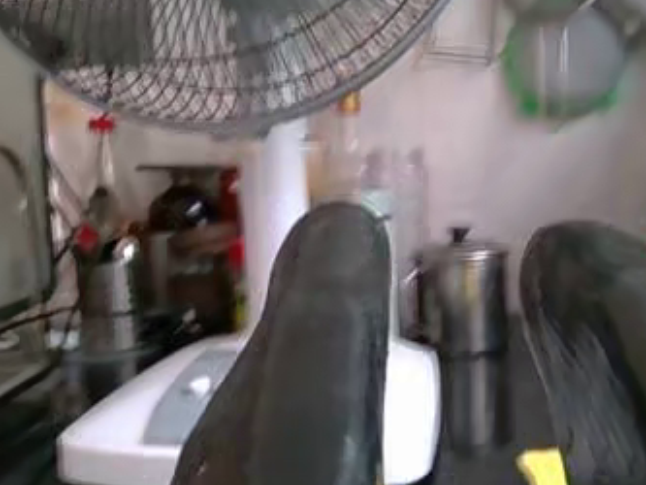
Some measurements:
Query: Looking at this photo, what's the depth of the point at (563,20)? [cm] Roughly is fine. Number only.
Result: 85
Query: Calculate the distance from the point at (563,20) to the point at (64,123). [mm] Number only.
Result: 577
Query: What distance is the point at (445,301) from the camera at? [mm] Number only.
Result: 716
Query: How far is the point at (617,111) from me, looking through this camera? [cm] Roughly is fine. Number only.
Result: 87
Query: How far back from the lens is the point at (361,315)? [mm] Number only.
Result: 73
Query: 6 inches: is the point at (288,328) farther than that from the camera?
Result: No
